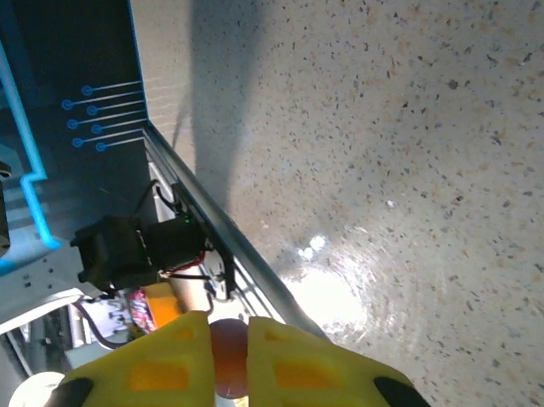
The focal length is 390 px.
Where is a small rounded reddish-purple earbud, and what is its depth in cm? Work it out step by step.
Pixel: (228, 358)
Edges: (229, 318), (229, 398)
Size in the image = 398 - 318 = 80 px
Real size: about 1.7 cm
Depth = focal length * real size / size in the image = 390 * 1.7 / 80 = 8.3 cm
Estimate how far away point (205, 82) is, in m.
0.374
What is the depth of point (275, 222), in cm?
30.3
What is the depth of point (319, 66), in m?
0.204
